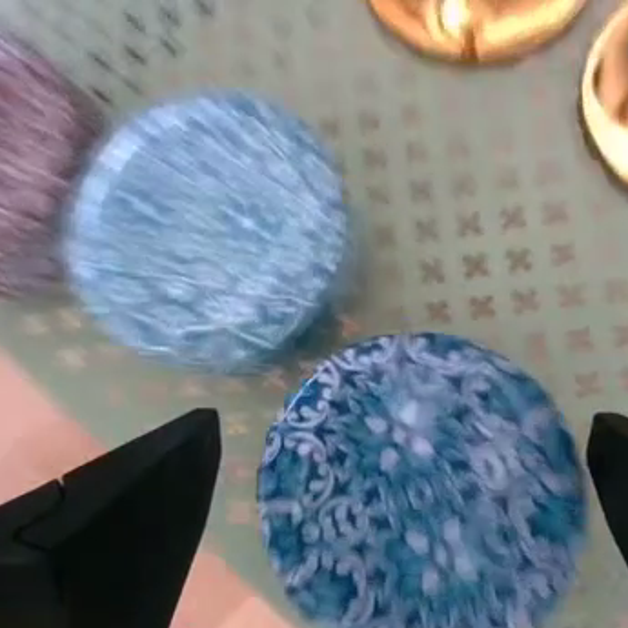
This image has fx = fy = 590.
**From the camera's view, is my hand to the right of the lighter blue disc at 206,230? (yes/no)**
Yes.

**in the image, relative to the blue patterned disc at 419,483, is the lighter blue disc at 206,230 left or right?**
Left.

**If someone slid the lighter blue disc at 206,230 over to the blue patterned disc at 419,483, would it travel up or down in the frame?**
Down.

